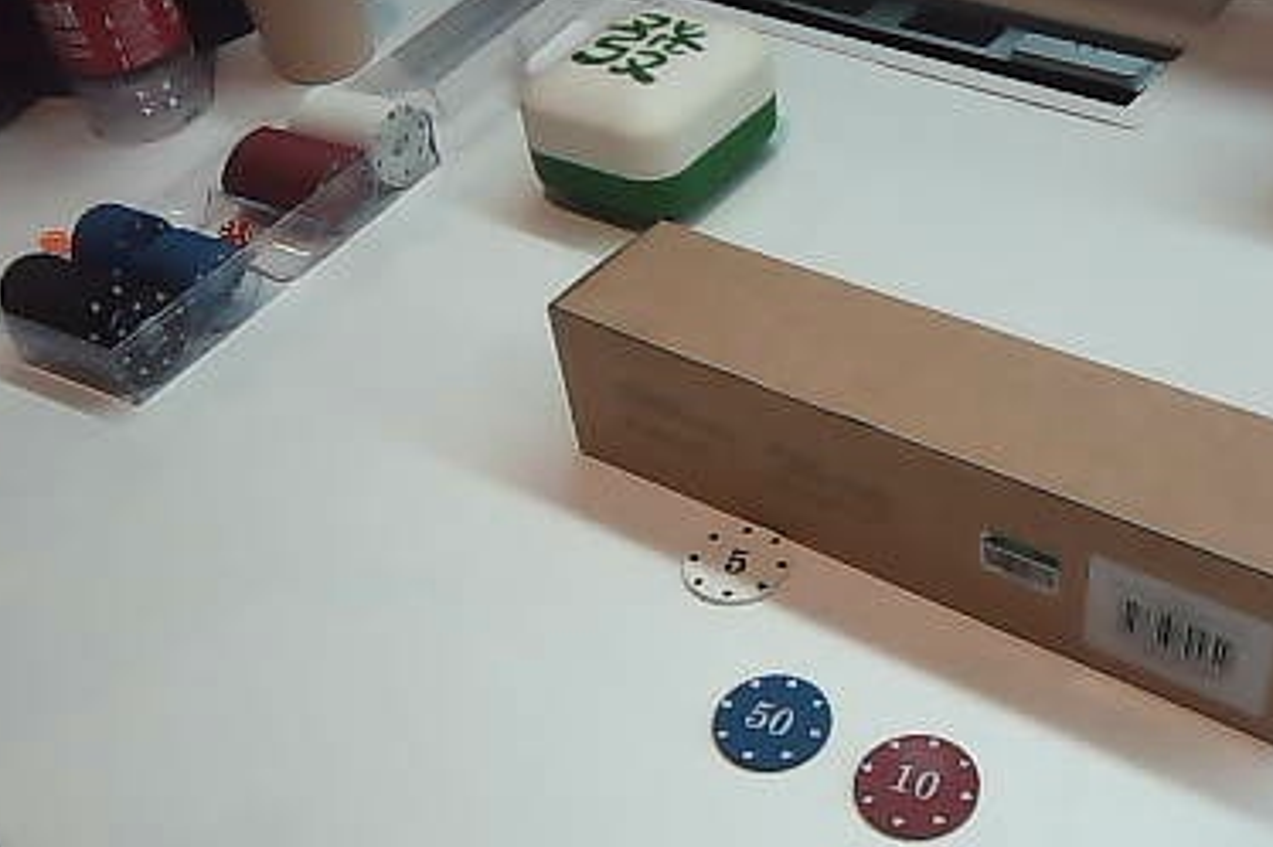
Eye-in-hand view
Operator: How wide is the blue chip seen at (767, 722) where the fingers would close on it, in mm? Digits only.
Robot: 39
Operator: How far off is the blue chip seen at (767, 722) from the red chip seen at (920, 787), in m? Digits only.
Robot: 0.06
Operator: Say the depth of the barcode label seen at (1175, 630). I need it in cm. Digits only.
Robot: 47
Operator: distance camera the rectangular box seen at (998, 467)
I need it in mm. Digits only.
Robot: 472
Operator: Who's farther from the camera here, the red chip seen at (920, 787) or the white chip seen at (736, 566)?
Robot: white chip
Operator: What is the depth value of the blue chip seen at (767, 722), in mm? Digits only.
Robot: 497
